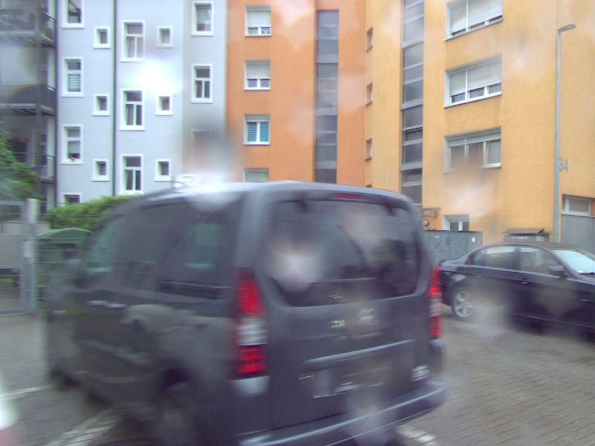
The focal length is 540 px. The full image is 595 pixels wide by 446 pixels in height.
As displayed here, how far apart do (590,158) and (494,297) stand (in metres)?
14.1

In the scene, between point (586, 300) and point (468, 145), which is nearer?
point (586, 300)

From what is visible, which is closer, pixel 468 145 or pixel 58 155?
pixel 468 145

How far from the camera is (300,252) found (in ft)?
9.53

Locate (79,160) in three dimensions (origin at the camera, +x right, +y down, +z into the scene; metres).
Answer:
(-10.85, -2.99, 28.30)

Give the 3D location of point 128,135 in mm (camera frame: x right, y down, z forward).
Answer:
(-8359, -4216, 27933)

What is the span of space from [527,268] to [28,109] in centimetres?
2615

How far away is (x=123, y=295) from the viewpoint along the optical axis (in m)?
3.95

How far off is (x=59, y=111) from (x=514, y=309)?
2629cm

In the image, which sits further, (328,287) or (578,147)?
(578,147)

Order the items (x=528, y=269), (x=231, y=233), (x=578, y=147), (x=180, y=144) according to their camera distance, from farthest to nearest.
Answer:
(x=180, y=144) → (x=578, y=147) → (x=528, y=269) → (x=231, y=233)

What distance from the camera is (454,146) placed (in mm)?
22906

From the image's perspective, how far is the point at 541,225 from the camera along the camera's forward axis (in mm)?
18714

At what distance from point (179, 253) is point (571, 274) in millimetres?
6400

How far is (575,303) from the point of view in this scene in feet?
24.5

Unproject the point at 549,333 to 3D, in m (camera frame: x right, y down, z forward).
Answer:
(3.88, 1.63, 7.86)

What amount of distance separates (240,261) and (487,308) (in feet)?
22.8

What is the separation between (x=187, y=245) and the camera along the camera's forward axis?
10.7 ft

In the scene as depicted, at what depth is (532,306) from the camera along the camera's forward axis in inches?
317

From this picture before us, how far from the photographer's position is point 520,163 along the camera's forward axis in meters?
19.6

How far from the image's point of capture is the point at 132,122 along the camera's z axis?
2805cm

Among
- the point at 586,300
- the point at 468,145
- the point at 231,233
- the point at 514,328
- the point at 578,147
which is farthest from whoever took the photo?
the point at 468,145

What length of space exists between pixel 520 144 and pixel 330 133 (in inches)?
512
